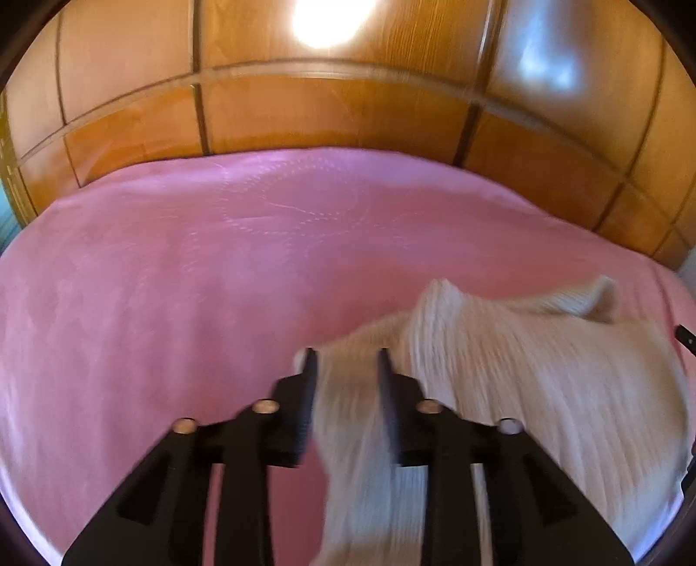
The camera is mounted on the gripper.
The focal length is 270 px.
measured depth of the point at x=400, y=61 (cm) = 25.0
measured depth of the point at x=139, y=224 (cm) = 22.8
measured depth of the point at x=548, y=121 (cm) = 25.9
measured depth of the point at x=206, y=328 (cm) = 17.1
